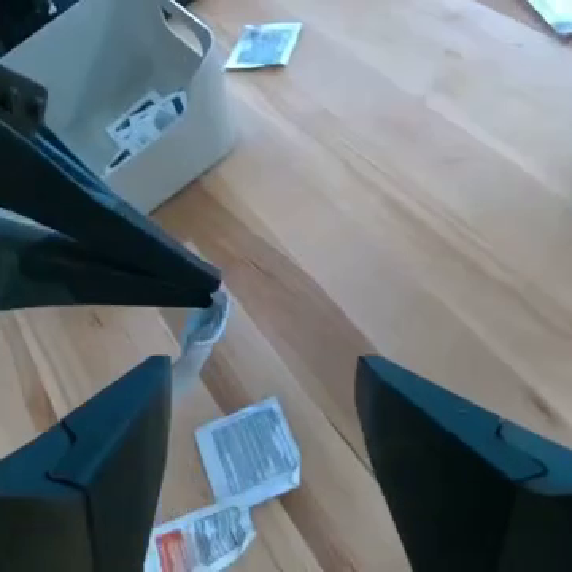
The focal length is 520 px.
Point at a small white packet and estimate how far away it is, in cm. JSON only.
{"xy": [250, 453], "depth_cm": 27.2}
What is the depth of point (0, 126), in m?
0.115
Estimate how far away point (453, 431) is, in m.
0.070
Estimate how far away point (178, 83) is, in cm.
40.5
